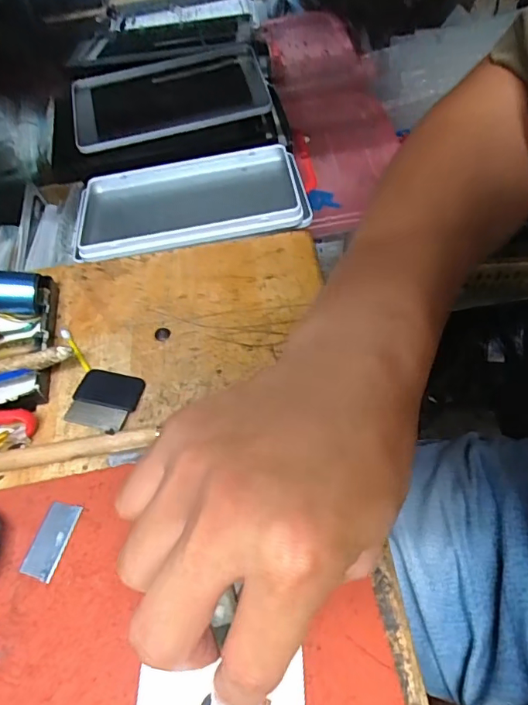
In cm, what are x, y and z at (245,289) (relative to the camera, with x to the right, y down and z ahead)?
(-1.3, -4.5, 35.2)

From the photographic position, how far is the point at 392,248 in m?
0.23

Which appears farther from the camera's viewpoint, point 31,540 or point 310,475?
point 31,540

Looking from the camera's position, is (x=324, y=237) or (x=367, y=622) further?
(x=324, y=237)

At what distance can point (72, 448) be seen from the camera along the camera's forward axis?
0.28 meters

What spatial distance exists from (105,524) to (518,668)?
0.964 ft

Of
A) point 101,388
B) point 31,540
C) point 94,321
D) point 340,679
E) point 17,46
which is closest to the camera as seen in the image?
point 340,679

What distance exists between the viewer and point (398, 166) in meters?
0.27

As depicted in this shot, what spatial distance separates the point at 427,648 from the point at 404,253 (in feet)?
1.11

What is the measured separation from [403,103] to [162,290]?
0.32m

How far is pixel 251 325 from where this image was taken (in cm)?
33.3

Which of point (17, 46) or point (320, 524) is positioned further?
point (17, 46)

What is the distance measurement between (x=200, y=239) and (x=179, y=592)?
280 mm

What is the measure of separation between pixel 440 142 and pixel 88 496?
26.7cm

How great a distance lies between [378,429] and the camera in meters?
0.17

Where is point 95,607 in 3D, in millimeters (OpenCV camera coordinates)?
(-81, 123, 239)

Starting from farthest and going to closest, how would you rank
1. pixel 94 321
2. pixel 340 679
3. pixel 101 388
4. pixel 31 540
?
1. pixel 94 321
2. pixel 101 388
3. pixel 31 540
4. pixel 340 679

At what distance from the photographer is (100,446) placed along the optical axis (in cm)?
28.3

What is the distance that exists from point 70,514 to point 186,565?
0.463 ft

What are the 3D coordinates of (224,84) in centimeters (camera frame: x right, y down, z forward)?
(-3.6, -24.4, 45.2)

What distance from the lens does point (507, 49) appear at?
0.888 feet

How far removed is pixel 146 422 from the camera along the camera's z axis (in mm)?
299

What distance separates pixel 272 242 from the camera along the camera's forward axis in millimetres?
374
